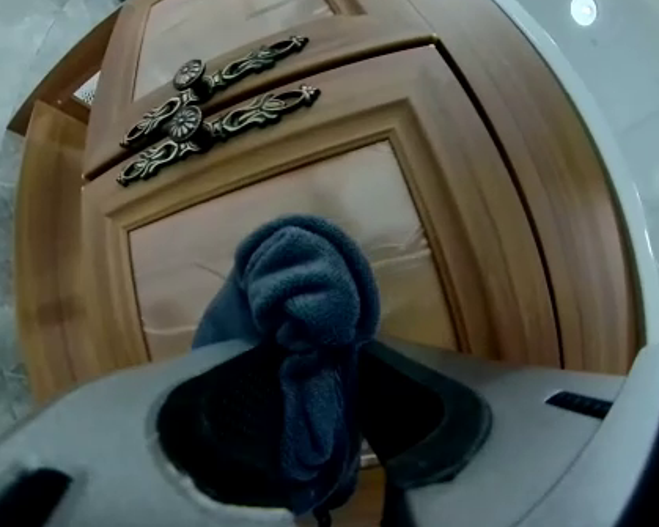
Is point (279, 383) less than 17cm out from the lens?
Yes

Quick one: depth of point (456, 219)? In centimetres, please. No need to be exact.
10cm

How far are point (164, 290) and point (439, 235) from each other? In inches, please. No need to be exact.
6in

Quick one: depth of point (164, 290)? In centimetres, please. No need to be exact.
13cm

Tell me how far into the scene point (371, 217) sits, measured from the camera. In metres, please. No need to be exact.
0.11m

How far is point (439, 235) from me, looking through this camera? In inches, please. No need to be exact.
4in

